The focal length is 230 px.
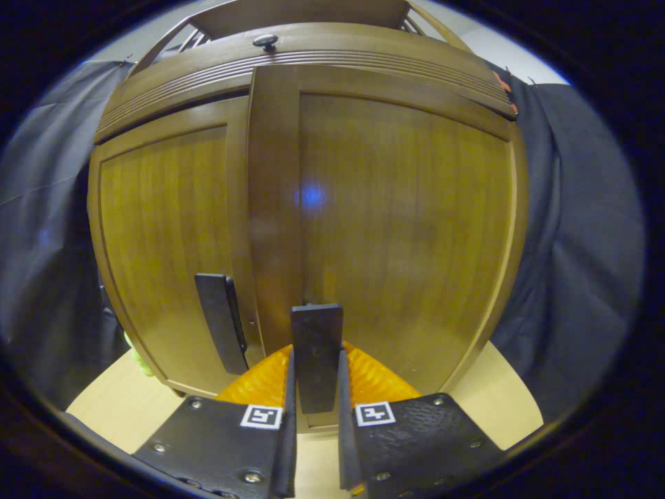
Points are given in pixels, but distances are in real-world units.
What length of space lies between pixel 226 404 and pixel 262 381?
0.102 feet

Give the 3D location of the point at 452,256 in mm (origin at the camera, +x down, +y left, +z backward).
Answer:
(5, -92, -153)

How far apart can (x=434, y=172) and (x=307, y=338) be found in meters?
0.145

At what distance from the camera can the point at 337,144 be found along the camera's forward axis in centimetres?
12.4

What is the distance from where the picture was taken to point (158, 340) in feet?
0.575

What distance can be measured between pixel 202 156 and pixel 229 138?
0.026m

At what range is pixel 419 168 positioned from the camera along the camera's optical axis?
12.9 cm

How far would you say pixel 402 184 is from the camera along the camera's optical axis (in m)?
0.133

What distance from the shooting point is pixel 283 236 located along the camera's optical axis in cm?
13.7

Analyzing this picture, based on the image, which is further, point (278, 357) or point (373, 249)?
point (373, 249)

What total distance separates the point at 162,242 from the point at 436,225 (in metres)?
0.209

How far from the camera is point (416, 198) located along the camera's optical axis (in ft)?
0.449

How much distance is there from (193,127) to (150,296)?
0.582 feet

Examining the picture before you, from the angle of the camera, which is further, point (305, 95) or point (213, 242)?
point (213, 242)

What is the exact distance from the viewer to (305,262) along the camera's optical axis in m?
0.148

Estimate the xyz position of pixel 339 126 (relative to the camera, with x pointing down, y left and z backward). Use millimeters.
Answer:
(-87, -6, -119)

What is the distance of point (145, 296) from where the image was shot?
0.516ft

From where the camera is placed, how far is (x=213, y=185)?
12.8 cm

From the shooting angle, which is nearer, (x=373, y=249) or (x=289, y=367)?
(x=289, y=367)

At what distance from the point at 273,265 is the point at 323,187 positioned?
6.6cm

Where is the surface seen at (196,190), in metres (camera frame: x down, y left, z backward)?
(-0.047, 0.094, -0.129)
